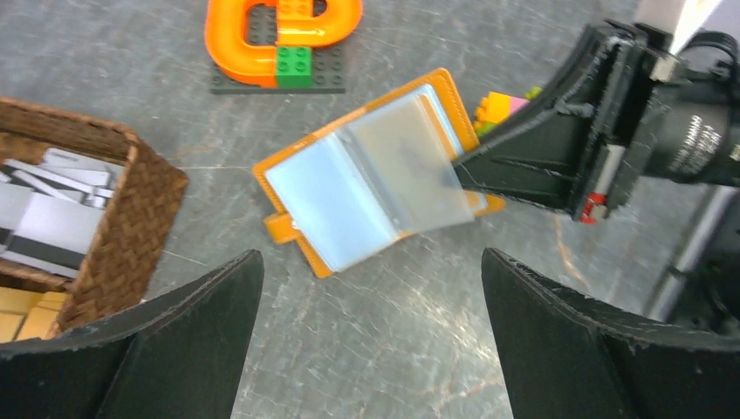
So how far away from us is the point at (227, 289) in this picture? -> Approximately 11.2 centimetres.
So how far away from us is the point at (205, 196) in this picture? -> Approximately 32.8 centimetres.
So how far away from us is the point at (374, 160) in this picture? -> Approximately 25.8 centimetres.
